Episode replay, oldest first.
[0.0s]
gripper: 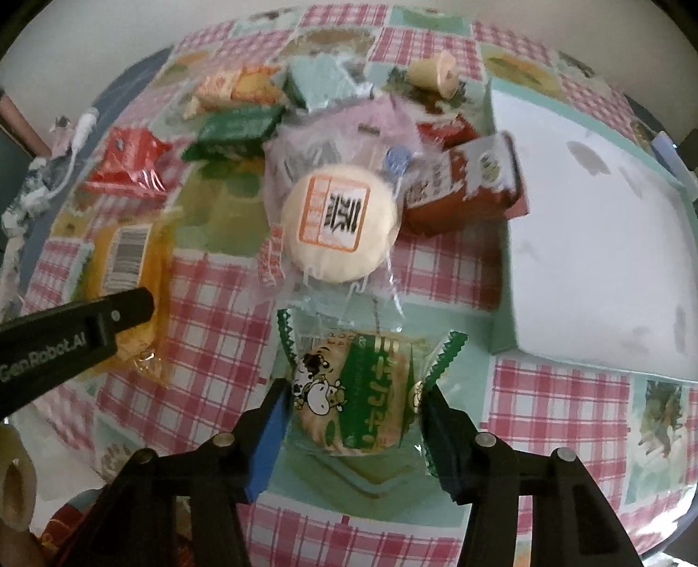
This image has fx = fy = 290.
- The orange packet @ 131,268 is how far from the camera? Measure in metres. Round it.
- around 0.12 meters
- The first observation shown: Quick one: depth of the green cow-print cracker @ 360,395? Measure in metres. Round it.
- around 0.10 meters
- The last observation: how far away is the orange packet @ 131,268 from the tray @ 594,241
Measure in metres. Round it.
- around 0.30 meters
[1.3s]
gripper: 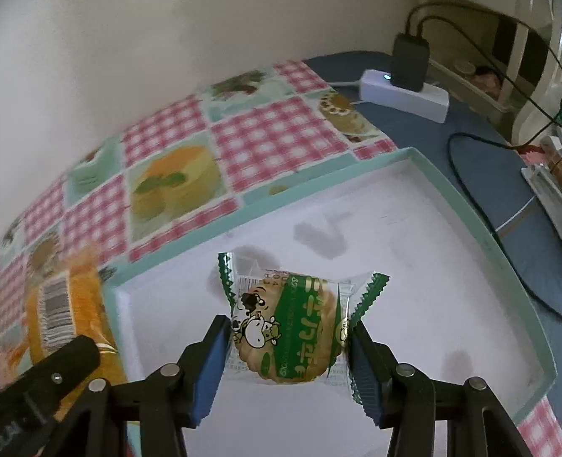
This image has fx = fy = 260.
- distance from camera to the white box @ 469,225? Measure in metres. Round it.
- around 0.17 meters
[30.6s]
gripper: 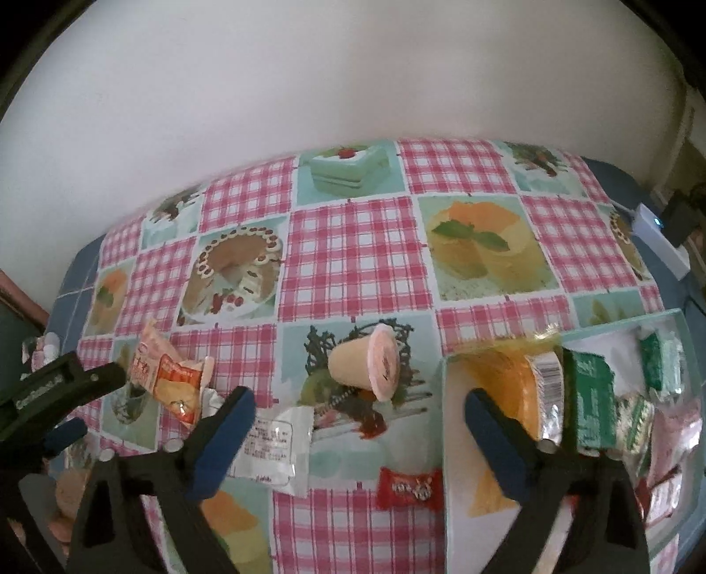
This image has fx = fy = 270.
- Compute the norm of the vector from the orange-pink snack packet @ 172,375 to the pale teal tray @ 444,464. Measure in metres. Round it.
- around 0.20 meters
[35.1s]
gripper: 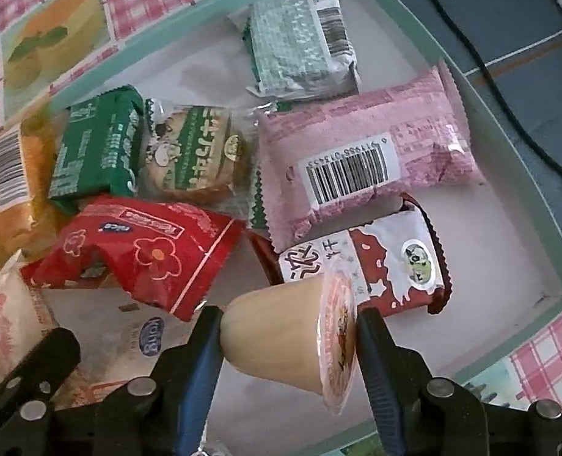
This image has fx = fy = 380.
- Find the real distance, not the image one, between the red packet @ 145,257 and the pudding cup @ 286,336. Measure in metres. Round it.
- around 0.06 meters
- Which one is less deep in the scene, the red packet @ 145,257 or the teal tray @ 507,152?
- the red packet
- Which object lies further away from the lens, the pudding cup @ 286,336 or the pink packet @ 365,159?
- the pink packet
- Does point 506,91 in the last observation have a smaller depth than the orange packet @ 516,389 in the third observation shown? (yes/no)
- no
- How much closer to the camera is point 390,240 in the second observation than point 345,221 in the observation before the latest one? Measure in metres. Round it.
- 0.06 meters
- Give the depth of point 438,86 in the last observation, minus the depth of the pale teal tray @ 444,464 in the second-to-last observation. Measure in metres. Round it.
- 0.03 meters
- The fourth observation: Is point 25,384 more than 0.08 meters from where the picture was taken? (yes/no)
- yes
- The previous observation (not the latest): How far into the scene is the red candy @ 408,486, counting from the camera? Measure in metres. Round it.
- around 0.14 meters
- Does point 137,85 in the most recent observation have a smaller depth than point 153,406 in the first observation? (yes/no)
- no
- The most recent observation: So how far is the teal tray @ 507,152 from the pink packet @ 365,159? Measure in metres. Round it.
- around 0.07 meters
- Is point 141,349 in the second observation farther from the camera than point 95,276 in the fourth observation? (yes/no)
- yes
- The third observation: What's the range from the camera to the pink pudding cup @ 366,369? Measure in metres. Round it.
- around 0.15 meters
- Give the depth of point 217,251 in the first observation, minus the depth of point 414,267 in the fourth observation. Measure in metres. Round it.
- 0.03 meters
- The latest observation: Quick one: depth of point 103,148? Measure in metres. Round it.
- around 0.17 meters
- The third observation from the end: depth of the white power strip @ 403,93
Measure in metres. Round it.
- around 0.26 meters
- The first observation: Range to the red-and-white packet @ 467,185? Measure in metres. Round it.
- around 0.13 meters
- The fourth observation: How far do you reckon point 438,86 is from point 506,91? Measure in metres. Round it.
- around 0.07 meters
